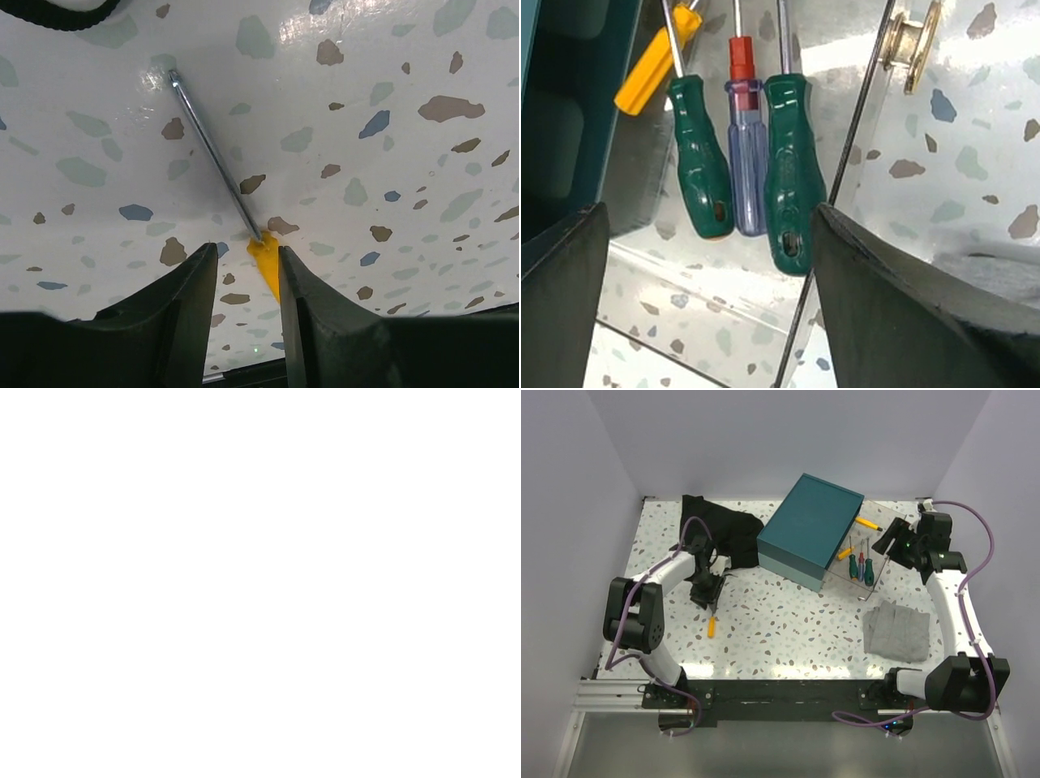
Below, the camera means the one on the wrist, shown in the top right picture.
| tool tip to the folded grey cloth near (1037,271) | 226 millimetres |
